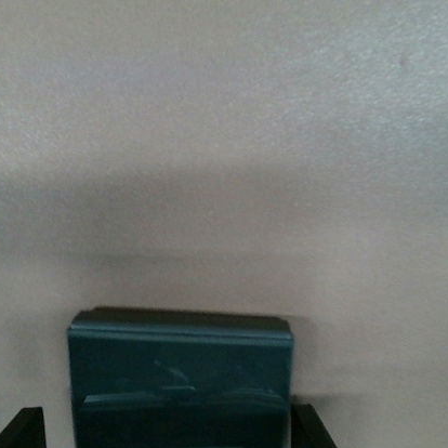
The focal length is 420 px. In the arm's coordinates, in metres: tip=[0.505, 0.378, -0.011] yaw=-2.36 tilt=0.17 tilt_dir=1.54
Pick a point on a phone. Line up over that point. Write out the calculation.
Phone: at (181, 416)
Going straight down, the gripper lands at: (168, 413)
Gap right in the image ≈ 0.010 m
Gap up in the image ≈ 0.020 m
Image right, in the arm's axes = (cos(yaw), sin(yaw)) = (cos(-2.36), sin(-2.36)) = (-0.710, -0.704)
Image up, in the arm's axes = (-sin(yaw), cos(yaw)) = (0.704, -0.710)
Move = gap right × image right + gap up × image up = 0.010 × (-0.710, -0.704) + 0.020 × (0.704, -0.710) = (0.007, -0.021) m
Target = tip + move = (0.505, 0.378) + (0.007, -0.021) = (0.512, 0.357) m
Distance to move = √(0.007² + (-0.021)²) = 0.022 m
Lined up before the move (within 0.02 m)? 0.022 ≥ 0.02, so no
